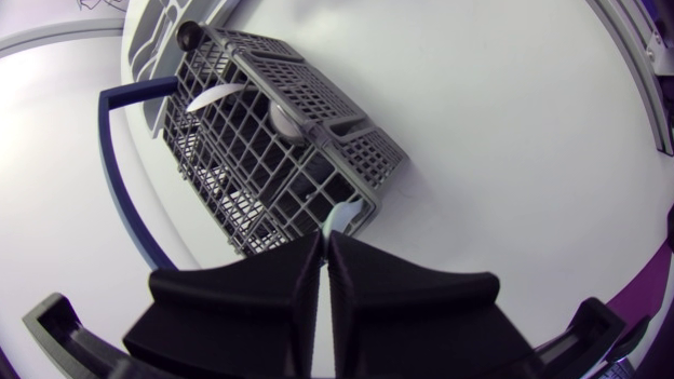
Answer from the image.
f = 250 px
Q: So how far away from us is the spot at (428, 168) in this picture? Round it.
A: I'd say 23 cm.
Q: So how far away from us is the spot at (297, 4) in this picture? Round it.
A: I'd say 23 cm.
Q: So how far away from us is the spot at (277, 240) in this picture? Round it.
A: I'd say 19 cm.
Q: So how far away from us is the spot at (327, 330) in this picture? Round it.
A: I'd say 40 cm.
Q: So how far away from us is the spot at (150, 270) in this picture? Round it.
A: I'd say 47 cm.
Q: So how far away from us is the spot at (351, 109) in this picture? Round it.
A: I'd say 22 cm.
